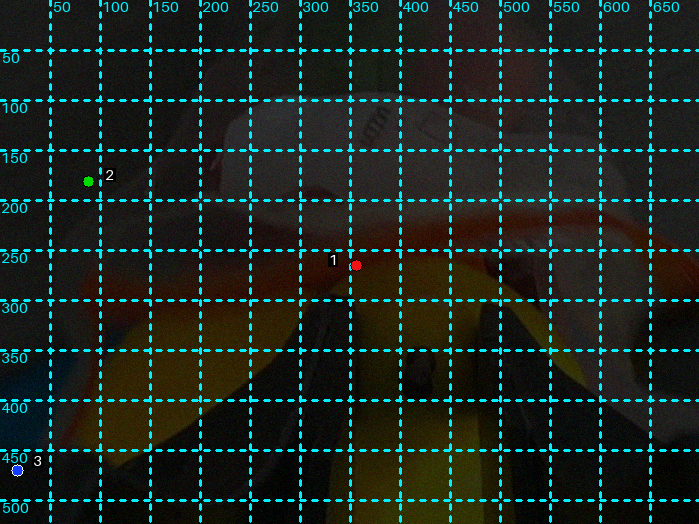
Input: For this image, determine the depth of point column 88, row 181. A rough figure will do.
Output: About 0.31 metres
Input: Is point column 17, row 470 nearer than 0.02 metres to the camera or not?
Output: Nope
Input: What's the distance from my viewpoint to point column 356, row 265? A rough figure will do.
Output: About 0.15 metres
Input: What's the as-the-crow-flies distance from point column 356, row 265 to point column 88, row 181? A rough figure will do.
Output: About 0.19 metres
